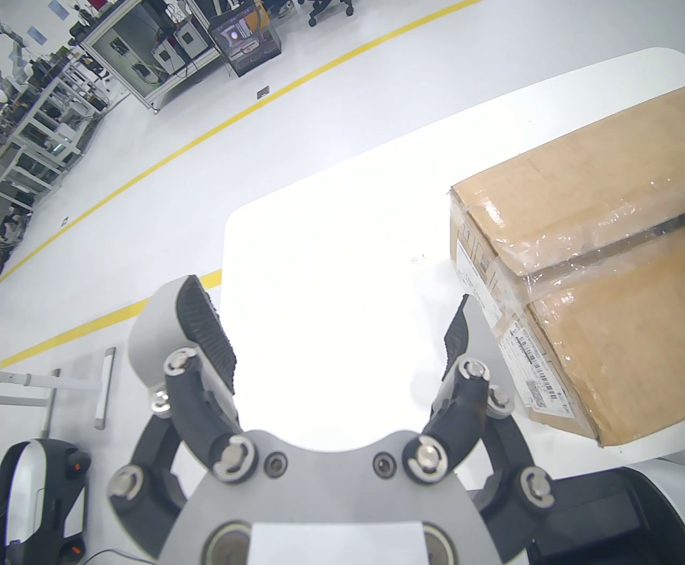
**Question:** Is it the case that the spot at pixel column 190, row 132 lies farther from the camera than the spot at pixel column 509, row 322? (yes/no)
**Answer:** yes

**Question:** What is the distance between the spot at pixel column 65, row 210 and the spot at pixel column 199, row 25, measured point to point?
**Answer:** 2.48 m

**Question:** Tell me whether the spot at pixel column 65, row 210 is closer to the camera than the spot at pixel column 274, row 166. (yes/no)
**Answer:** no

